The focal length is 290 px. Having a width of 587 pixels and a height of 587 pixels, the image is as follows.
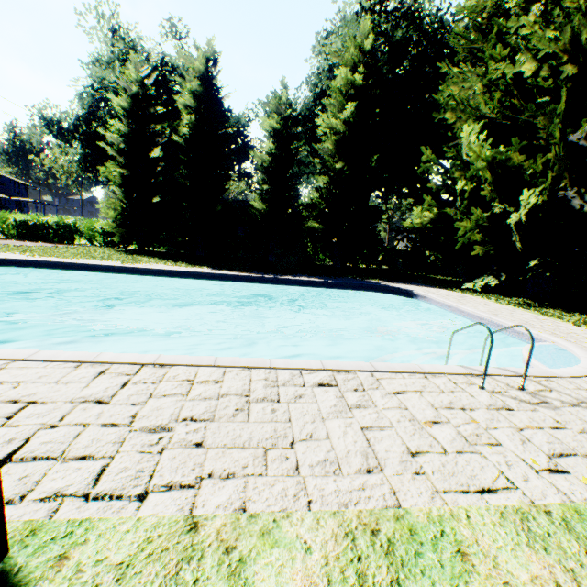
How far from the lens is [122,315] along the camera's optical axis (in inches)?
544

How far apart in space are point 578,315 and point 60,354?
1601 centimetres

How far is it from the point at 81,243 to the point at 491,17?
101 ft

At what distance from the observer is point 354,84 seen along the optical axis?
19406 mm

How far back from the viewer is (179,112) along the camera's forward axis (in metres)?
35.0

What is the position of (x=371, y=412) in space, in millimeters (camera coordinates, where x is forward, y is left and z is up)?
(3531, -932, -1429)

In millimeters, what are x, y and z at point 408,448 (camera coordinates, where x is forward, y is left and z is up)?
(2957, -1160, -1557)

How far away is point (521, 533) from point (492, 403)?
2.15 metres

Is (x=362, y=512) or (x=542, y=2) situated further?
(x=542, y=2)

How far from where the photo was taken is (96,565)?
1.71 metres

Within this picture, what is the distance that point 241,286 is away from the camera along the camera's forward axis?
559 inches

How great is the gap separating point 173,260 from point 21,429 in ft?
52.3

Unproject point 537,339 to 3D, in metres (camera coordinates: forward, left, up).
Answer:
(8.01, -6.64, -1.26)

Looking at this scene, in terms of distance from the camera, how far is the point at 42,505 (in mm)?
2029

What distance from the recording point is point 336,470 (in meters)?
2.58

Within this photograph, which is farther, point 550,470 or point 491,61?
point 491,61

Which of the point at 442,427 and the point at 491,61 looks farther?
the point at 491,61

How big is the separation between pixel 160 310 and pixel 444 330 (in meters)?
12.7

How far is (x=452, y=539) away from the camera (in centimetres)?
206

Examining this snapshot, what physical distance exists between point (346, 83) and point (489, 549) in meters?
24.1

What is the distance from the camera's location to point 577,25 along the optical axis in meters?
10.9

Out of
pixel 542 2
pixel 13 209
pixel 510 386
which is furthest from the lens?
pixel 13 209

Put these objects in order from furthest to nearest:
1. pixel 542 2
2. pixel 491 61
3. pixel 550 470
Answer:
pixel 491 61
pixel 542 2
pixel 550 470
